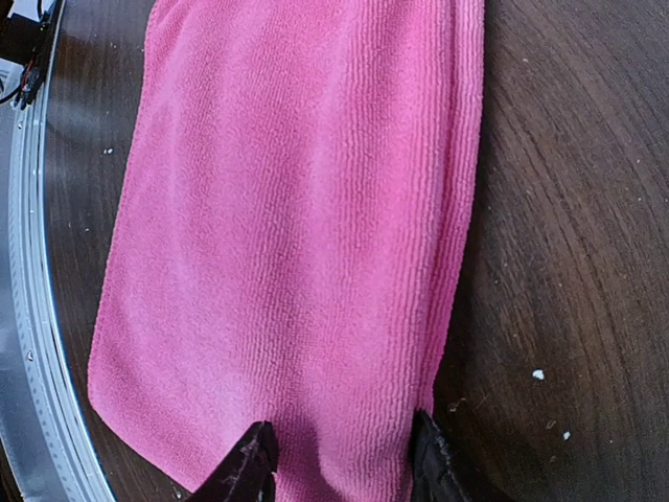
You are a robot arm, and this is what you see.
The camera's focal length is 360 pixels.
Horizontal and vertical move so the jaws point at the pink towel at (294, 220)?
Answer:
1.4 centimeters left / 5.5 centimeters up
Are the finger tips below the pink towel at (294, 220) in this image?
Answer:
yes
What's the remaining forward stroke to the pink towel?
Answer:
3.1 centimeters
